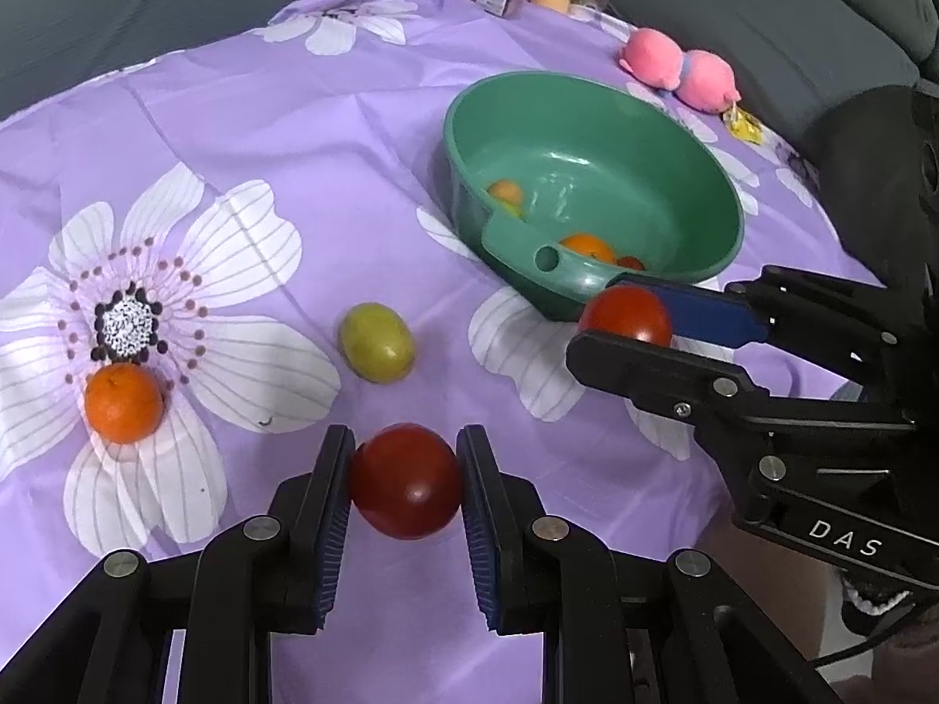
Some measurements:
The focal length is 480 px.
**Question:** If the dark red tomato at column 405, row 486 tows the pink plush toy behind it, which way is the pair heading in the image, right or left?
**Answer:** Left

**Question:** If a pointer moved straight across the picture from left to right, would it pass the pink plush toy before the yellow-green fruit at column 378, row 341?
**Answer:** No

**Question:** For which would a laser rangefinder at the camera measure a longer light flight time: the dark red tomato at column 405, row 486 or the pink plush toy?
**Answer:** The pink plush toy

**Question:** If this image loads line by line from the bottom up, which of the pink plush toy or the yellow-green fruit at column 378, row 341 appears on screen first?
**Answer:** The yellow-green fruit

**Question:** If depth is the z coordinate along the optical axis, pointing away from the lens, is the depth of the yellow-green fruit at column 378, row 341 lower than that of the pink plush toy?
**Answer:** Yes

